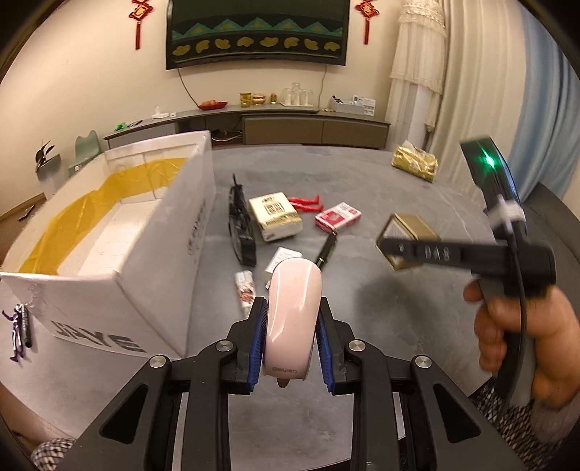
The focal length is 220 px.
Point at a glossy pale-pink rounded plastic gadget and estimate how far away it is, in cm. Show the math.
Pixel: (293, 319)
Endpoints: (267, 316), (315, 324)
Apparent size = sqrt((315 - 267)**2 + (324 - 316)**2) = 49 px
Actual size ~ 2.1 cm
Distance = focal length * actual size / apparent size = 220 * 2.1 / 49 = 9.4 cm
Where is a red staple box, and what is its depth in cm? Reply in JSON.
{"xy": [338, 216], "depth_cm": 33.1}
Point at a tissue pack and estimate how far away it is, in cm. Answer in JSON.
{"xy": [277, 215], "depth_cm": 28.8}
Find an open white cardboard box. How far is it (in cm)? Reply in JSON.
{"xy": [144, 253], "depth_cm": 12.3}
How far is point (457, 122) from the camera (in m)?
1.246
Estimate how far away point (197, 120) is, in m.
1.537
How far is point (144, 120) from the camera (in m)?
1.369
